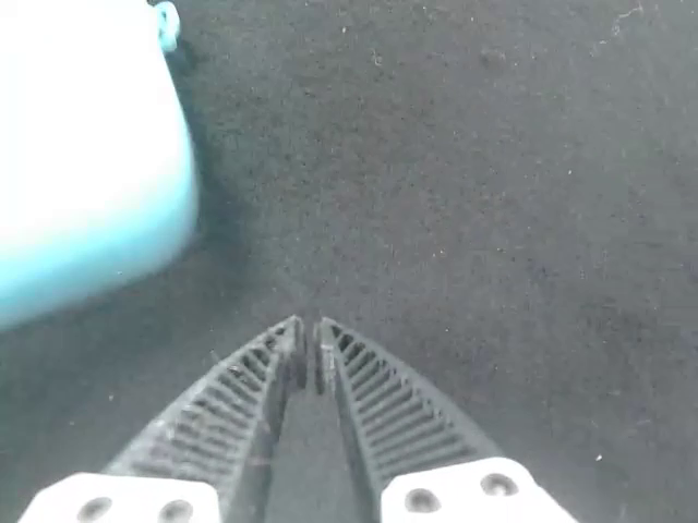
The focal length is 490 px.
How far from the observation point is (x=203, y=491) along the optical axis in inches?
2.90

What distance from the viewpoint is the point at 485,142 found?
0.227 m

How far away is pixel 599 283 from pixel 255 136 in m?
0.161

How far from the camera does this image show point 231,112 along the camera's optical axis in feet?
0.720

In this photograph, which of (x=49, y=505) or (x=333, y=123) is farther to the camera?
(x=333, y=123)

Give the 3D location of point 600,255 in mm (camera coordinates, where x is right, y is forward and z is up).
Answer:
(105, 214, 3)

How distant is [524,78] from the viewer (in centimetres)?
24.0

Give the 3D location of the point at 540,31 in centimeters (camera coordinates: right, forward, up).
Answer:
(9.3, 25.1, 11.8)

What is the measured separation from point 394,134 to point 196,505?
183 mm

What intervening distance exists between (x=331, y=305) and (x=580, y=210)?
0.120 m

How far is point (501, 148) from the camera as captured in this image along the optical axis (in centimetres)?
22.7

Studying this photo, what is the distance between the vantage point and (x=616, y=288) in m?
0.210

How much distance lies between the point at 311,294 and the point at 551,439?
0.352 ft

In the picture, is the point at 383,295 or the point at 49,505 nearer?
the point at 49,505

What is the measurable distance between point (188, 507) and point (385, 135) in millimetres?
181

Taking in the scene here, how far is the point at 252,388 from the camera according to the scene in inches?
4.06

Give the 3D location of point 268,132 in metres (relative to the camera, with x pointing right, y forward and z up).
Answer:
(-0.040, 0.218, 0.058)

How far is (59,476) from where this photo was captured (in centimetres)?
17.0

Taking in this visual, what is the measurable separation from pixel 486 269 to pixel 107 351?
152mm

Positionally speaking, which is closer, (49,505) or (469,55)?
(49,505)

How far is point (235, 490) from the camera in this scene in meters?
0.079
